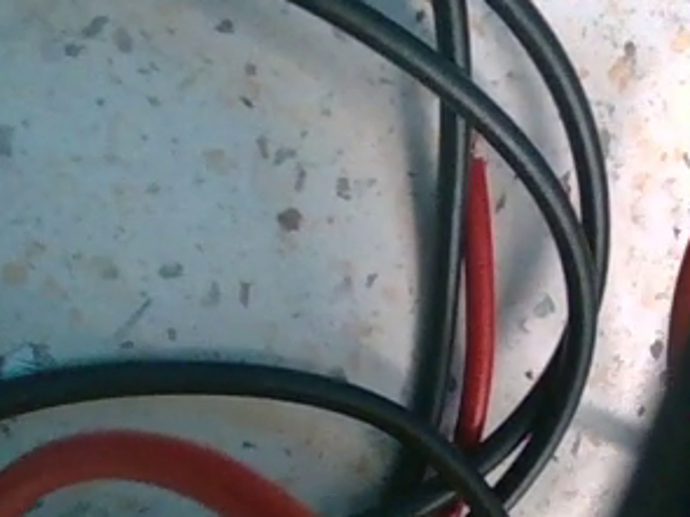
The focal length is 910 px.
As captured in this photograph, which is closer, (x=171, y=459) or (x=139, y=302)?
(x=171, y=459)

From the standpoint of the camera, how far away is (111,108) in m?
0.081

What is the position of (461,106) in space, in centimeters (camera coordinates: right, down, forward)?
(1.1, -1.5, 8.9)

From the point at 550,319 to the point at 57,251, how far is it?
0.057 meters

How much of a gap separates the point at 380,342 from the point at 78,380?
1.23 inches

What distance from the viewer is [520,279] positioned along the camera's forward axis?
105 millimetres

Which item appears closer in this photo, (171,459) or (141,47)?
(171,459)

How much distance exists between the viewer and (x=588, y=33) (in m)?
0.105

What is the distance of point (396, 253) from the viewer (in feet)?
0.317

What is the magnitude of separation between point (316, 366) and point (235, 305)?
0.037ft

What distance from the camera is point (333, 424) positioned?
96mm

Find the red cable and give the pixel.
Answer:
[171, 459]

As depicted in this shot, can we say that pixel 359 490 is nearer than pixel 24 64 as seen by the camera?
No

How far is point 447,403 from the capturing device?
0.334 ft

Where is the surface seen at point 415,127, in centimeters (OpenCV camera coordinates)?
(0.7, -1.4, 9.6)

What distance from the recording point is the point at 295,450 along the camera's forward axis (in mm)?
94

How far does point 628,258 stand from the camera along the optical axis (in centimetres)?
11.4

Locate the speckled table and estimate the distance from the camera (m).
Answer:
(54, 197), 0.080 m
